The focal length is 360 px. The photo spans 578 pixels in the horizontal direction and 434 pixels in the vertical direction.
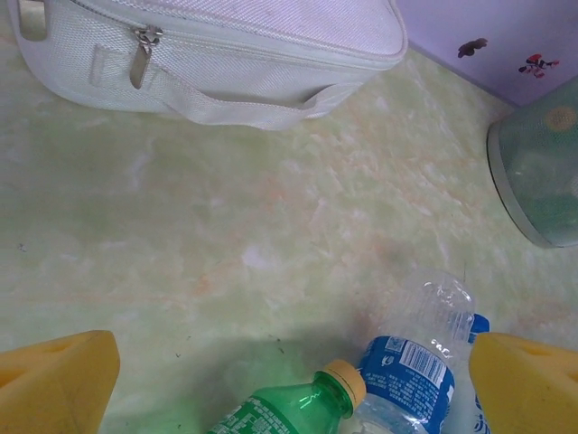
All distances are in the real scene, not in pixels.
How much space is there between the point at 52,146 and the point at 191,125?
90mm

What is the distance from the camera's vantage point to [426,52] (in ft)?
1.73

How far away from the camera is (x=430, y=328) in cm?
25.4

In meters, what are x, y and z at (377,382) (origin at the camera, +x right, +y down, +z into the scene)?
(0.058, 0.108, 0.230)

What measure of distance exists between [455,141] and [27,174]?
18.18 inches

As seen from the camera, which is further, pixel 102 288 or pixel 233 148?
pixel 233 148

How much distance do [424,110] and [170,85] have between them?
34.8 centimetres

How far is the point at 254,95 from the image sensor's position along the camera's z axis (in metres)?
0.25

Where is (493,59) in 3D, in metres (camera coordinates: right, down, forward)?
(0.325, -0.250, 0.558)

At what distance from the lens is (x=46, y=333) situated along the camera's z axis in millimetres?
179

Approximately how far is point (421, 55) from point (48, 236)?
485 mm

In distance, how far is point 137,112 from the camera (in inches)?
9.45

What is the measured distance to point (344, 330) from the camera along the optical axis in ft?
0.92

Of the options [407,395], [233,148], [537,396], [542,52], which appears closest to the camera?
[537,396]

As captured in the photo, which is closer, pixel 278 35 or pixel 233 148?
pixel 278 35

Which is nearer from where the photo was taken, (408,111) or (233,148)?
(233,148)

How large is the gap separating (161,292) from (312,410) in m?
0.11

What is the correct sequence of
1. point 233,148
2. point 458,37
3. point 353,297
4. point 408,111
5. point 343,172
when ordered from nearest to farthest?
point 233,148 < point 353,297 < point 343,172 < point 408,111 < point 458,37

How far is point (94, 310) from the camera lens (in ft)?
0.64

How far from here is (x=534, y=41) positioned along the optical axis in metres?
0.53

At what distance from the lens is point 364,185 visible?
0.34 metres

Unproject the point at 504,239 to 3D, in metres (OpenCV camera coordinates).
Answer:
(0.284, 0.030, 0.464)

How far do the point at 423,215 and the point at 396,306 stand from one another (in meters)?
0.13
